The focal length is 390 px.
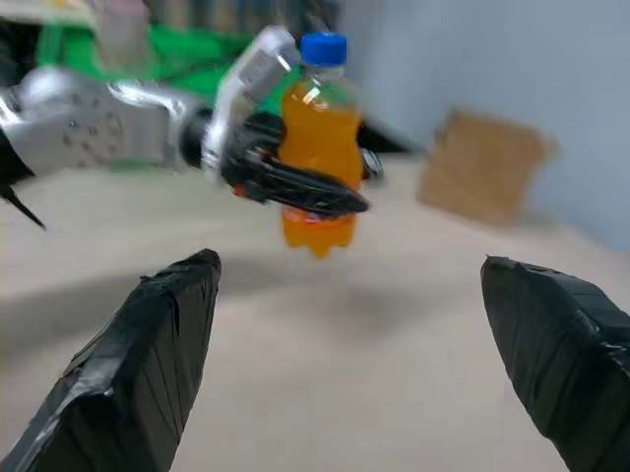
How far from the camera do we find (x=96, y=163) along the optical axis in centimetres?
27.9

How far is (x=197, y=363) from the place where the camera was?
0.087m

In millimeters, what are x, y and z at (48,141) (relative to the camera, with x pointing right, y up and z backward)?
(-169, 62, -248)

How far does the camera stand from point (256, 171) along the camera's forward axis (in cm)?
26.4

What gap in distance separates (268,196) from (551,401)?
0.223 metres

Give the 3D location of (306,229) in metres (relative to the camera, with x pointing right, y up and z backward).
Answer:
(-0.003, 0.005, -0.291)

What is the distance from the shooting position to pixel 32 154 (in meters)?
0.246

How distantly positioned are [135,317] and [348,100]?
0.749 ft

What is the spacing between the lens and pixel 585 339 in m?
0.062

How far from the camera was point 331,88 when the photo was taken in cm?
25.5

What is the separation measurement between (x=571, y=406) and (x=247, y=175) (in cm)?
23.3

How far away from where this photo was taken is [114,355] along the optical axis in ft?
0.194

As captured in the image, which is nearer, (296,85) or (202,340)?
(202,340)

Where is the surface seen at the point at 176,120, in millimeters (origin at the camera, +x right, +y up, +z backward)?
(-96, 84, -279)

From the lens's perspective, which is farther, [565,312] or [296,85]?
[296,85]

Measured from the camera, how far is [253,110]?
279 mm

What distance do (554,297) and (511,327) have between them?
16mm

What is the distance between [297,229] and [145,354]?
234mm

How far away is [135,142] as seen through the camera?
11.07 inches
